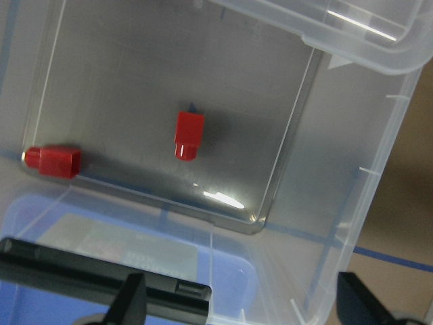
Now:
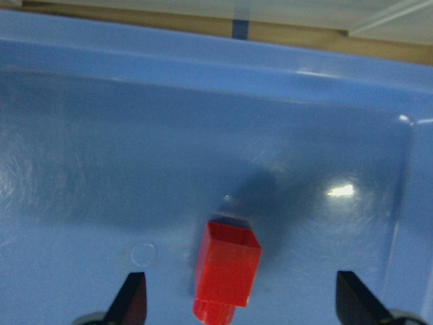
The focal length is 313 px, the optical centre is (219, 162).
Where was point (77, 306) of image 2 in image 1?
[61, 316]
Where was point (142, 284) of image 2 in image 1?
on the gripper
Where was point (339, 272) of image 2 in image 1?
on the gripper
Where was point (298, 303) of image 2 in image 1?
out of view
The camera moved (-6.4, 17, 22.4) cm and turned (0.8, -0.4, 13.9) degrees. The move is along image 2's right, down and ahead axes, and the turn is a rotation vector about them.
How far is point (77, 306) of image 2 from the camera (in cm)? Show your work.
In image 1: (61, 316)
Lens distortion: small
Without the rotation = (61, 316) rotated by (-0.8, 0.4, -13.9) degrees = (105, 354)
Parallax in y = 354 - 306 = 48 px
Pixels from centre = 354 - 162 = 192 px
Depth = (focal length × move down - pixels from centre × move ahead) / parallax = (313 × 17 - 192 × 22.4) / 48 = (5321 - 4300.8) / 48 = 1020.2 / 48 = 21.3 cm
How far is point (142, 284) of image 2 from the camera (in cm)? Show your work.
In image 1: it moves with the camera, so can't triangulate
Estimated depth ≈ 13.9 cm
